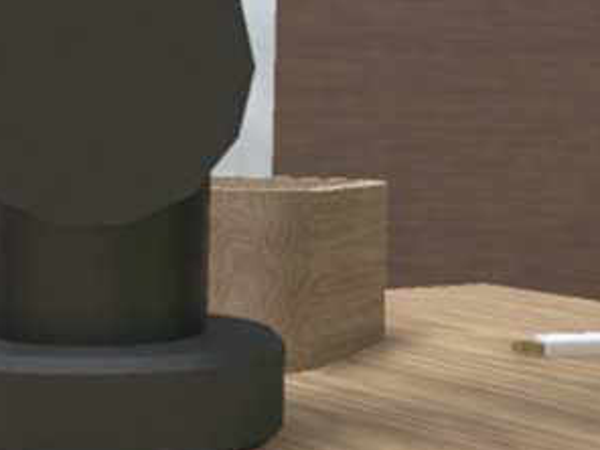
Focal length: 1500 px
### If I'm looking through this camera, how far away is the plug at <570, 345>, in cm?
Roughly 69.4 cm.

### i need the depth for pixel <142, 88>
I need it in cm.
Roughly 45.7 cm.

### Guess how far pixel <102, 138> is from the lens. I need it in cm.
Roughly 45.7 cm.

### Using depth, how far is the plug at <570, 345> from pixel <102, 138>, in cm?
Roughly 31.2 cm.

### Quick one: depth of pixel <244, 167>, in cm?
Roughly 122.2 cm.

